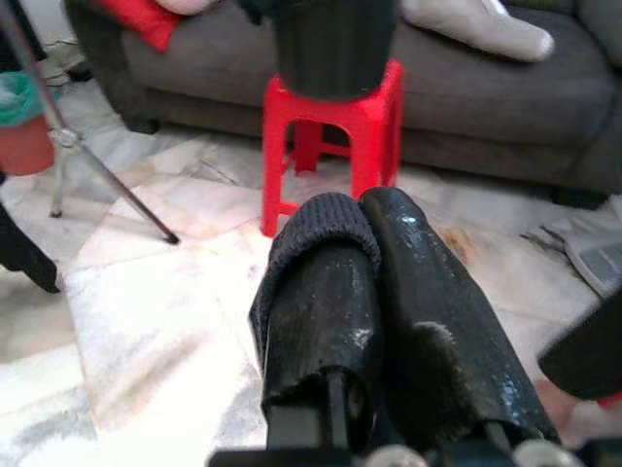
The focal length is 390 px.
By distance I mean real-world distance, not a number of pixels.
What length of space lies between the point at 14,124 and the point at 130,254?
0.57 m

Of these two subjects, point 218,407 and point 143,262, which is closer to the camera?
point 218,407

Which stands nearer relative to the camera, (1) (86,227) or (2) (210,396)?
(2) (210,396)

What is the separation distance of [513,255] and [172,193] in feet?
3.40

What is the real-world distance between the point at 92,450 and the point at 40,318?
372mm

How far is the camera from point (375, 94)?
0.81 metres

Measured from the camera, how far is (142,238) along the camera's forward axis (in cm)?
112.4

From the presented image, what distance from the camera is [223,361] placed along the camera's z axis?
0.87 metres

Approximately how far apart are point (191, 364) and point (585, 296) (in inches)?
37.61

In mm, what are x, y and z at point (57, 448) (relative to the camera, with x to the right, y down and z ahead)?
(-484, 410, 746)

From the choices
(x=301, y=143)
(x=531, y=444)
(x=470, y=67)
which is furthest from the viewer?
(x=301, y=143)

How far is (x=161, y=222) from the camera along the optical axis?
117.3 cm

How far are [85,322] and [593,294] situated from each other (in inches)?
48.90

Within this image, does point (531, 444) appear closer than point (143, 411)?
Yes

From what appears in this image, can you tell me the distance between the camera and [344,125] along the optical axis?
84.6 centimetres

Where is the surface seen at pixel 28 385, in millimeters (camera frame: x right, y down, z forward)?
(-600, 325, 829)

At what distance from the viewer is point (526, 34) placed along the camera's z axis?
905 mm

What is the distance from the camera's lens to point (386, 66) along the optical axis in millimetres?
783

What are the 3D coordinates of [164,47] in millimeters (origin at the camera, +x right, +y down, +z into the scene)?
(-443, -551, 1171)

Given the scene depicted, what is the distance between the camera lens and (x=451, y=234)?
112.6cm

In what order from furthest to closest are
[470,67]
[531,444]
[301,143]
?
[301,143] > [470,67] > [531,444]

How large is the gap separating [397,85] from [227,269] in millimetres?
630

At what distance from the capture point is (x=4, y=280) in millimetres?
1018
